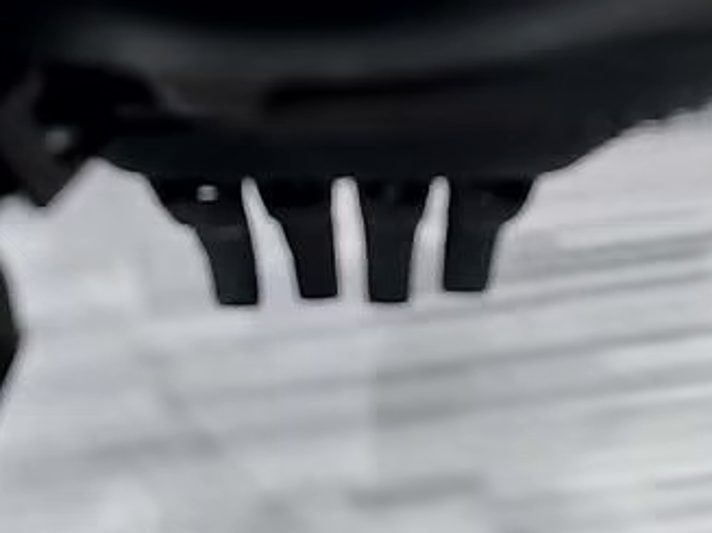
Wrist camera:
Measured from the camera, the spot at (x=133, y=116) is 65mm away.
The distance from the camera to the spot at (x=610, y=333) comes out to 627mm.
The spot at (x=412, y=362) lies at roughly 633mm from the camera.
